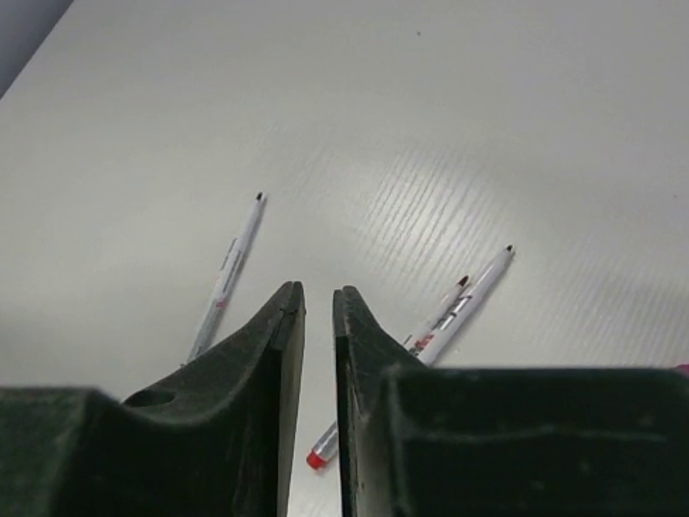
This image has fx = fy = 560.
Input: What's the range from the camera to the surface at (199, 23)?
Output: 50 cm
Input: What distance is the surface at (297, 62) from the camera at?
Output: 43 cm
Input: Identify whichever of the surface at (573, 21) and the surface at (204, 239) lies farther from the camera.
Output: The surface at (204, 239)
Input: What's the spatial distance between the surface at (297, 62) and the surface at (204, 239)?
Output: 16 cm
